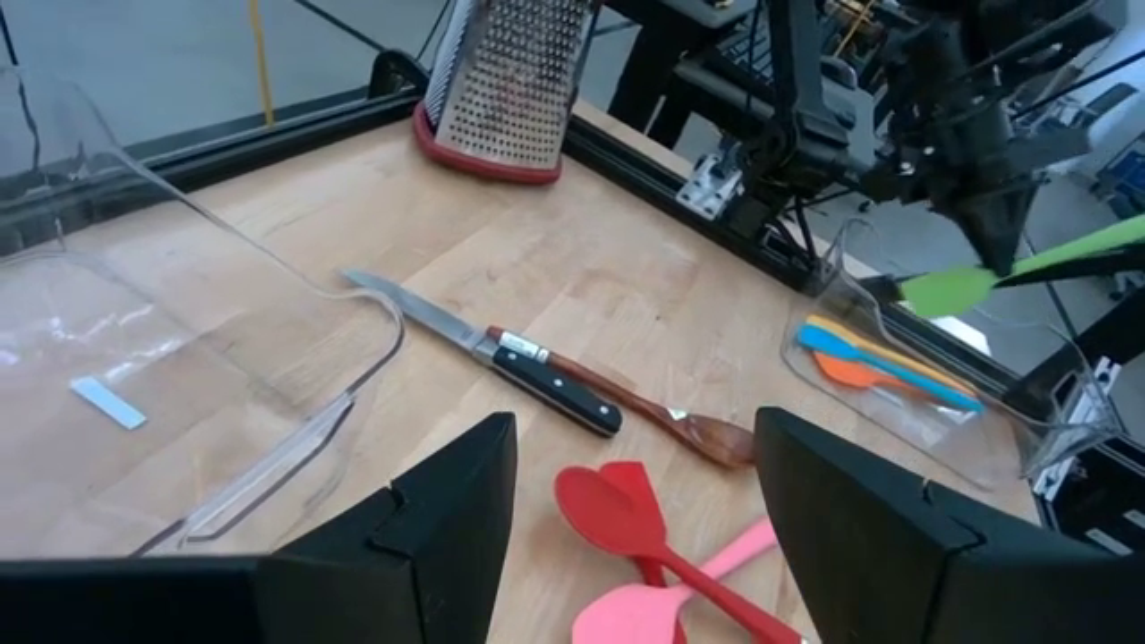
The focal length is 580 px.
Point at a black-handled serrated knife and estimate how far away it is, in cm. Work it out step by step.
Position in the image: (530, 374)
Endpoints: (357, 270), (618, 426)
Size in pixels = √((618 - 357)² + (426 - 270)²) = 304 px
Actual size ≈ 21.5 cm
Depth = focal length · actual size / size in pixels = 580 · 21.5 / 304 = 41.0 cm
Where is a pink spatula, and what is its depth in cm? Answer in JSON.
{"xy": [630, 618], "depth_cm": 29.6}
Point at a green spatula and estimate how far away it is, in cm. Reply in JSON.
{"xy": [943, 294], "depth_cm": 49.9}
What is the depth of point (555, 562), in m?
0.32
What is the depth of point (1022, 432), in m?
0.59
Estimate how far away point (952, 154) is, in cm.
44.3
